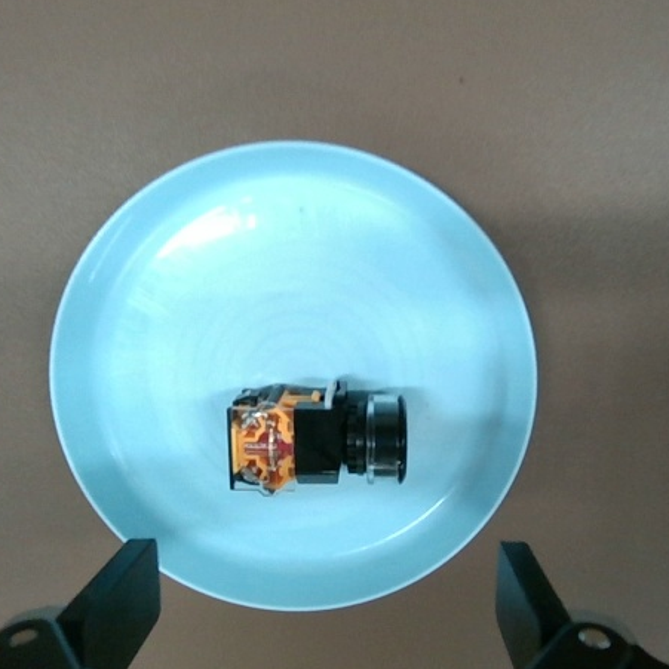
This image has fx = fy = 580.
1. How far does the light blue plate located at x=272, y=263 lie from the point of view of this shot (cm)?
22.5 centimeters
2. Horizontal and vertical move so the jaws point at the light blue plate located at x=272, y=263 (cm)?
Left 2.6 centimeters; up 9.2 centimeters
